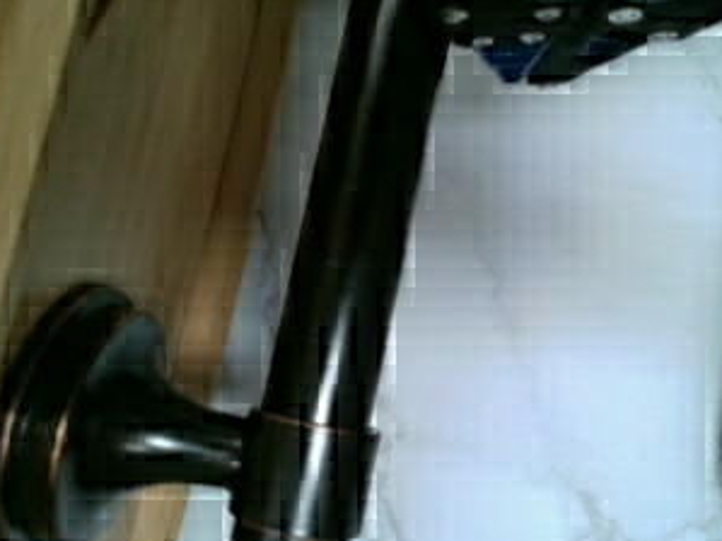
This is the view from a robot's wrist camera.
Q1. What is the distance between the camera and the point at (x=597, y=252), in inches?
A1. approx. 9.1 inches

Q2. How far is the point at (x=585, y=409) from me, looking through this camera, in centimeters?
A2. approx. 22.6 centimeters

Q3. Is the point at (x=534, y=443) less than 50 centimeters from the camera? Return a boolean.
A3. true

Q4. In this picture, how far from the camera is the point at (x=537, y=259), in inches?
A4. approx. 9.1 inches

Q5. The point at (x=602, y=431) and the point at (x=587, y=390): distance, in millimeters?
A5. approx. 13 millimeters

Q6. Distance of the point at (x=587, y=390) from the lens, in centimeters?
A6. approx. 22.6 centimeters

